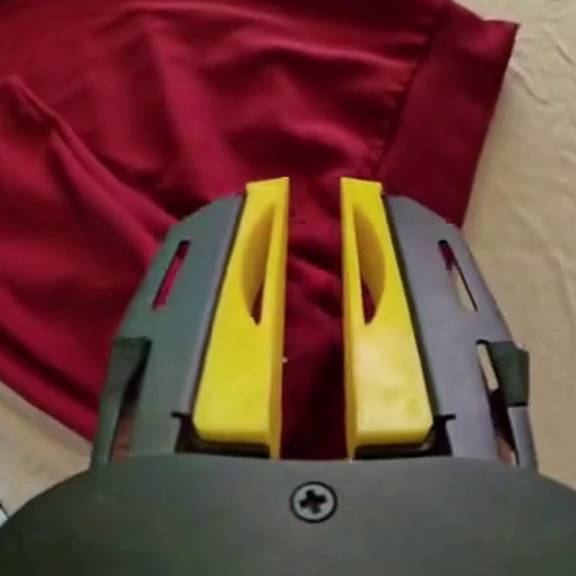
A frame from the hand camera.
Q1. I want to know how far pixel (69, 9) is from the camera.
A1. around 12 inches

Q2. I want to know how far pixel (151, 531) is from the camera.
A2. around 2 inches

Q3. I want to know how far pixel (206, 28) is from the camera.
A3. around 10 inches

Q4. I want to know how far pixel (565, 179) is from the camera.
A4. around 9 inches

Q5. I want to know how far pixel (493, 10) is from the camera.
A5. around 10 inches

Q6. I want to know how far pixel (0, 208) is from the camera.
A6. around 10 inches

